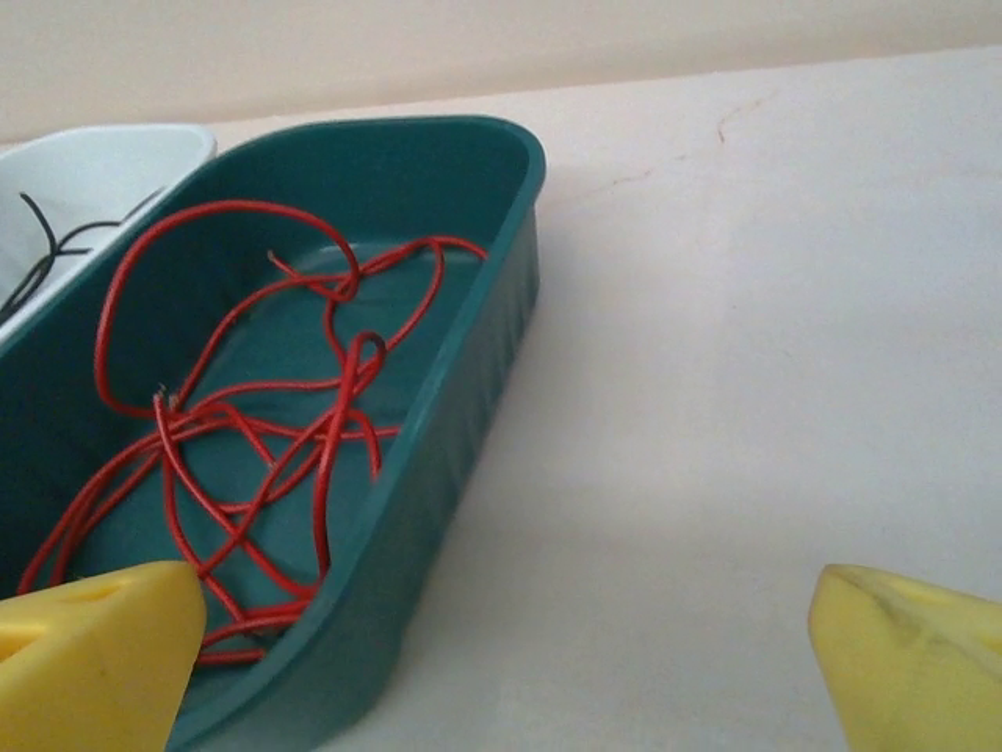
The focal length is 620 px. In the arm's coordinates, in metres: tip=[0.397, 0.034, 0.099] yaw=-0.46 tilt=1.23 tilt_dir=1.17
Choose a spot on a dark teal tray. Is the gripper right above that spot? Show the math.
Dark teal tray: at (392, 180)
Spot straight below the gripper: (566, 737)
Error right in the image ≈ -0.060 m
Error up in the image ≈ 0.220 m
Image right, in the arm's axes = (cos(yaw), sin(yaw)) = (cos(-0.46), sin(-0.46)) = (0.896, -0.444)
Image up, in the arm's axes = (-sin(yaw), cos(yaw)) = (0.444, 0.896)
Move = error right * image right + error up * image up = -0.060 * (0.896, -0.444) + 0.220 * (0.444, 0.896) = (0.044, 0.224) m
Goal = tip + move = (0.397, 0.034) + (0.044, 0.224) = (0.441, 0.258) m
Length of the move = sqrt(0.044^2 + 0.224^2) = 0.228 m
Lined up (within 0.02 m)? 0.228 >= 0.02, so no
